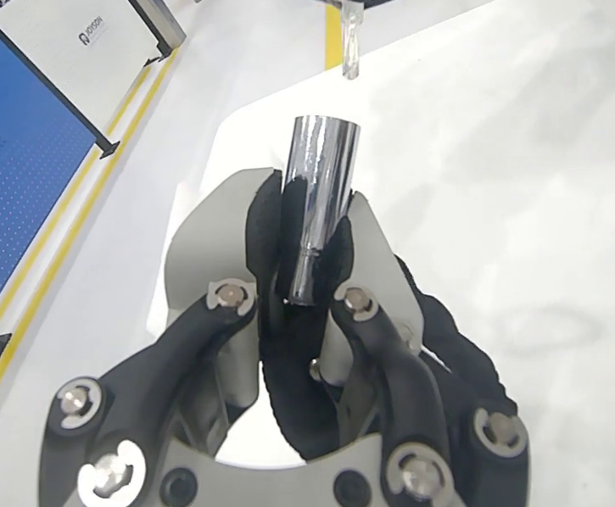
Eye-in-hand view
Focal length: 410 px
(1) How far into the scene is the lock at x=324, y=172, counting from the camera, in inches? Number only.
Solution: 4.2
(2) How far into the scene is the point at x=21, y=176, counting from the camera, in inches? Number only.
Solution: 82.7
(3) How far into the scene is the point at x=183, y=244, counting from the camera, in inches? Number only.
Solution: 3.6
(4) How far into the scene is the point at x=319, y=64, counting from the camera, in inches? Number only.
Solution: 81.3
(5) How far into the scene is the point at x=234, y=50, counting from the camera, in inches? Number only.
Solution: 111.4
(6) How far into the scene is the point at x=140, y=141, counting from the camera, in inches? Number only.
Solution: 101.8
